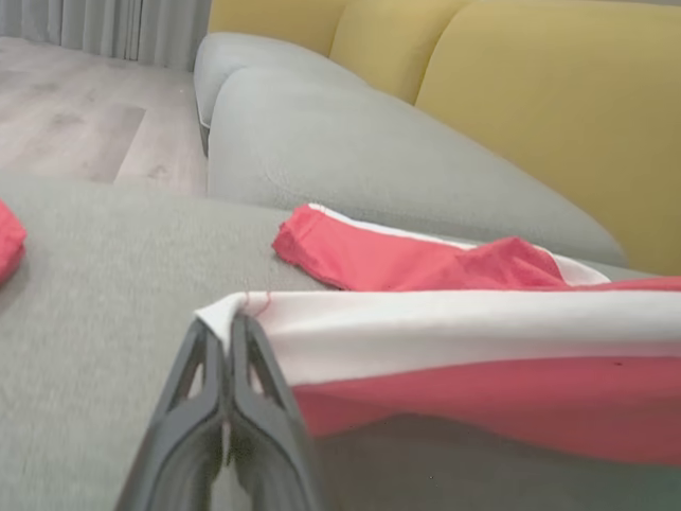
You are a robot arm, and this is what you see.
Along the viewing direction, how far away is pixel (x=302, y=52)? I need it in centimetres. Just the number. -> 214.9
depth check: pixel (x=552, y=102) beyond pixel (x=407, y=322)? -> Yes.
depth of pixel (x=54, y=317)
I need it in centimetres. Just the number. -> 22.6
